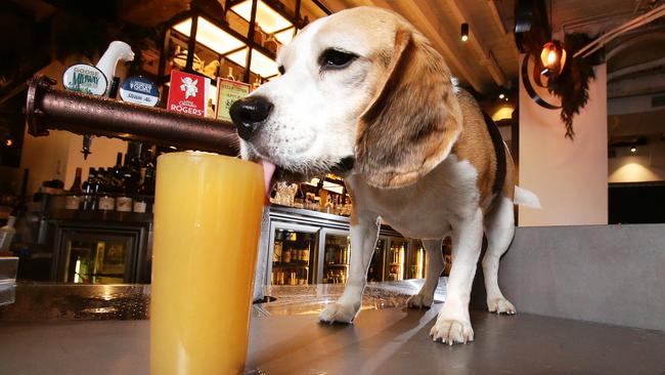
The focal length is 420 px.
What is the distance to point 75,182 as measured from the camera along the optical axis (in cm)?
385

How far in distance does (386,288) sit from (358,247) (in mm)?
673

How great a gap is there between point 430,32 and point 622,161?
18.4 ft

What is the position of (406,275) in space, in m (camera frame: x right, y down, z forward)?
(0.96, 1.13, 5.37)

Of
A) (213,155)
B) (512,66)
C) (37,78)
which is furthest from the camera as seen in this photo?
(512,66)

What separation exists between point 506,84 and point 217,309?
6.54 metres

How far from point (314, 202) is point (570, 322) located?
359 centimetres

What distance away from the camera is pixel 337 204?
5.32 m

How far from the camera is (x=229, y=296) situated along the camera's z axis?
0.44m

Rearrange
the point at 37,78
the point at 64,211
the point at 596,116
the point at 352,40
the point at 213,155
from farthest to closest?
1. the point at 596,116
2. the point at 64,211
3. the point at 352,40
4. the point at 37,78
5. the point at 213,155

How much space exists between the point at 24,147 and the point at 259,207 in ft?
23.5

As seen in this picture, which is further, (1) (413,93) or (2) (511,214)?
(2) (511,214)

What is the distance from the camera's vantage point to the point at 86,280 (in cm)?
306

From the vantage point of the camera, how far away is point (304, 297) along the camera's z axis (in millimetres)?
1307

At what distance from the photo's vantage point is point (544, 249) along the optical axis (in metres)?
1.23

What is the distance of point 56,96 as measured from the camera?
0.68m

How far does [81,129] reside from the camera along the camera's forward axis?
70 cm

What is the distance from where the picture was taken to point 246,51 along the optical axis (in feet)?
12.6

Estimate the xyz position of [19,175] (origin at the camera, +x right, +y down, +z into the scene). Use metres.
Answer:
(-4.53, -0.17, 6.04)

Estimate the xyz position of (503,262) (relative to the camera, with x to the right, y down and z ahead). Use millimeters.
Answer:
(559, 245, 1359)

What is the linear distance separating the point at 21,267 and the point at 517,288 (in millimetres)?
3776

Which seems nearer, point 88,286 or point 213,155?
point 213,155

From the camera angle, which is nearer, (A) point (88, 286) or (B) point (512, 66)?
(A) point (88, 286)
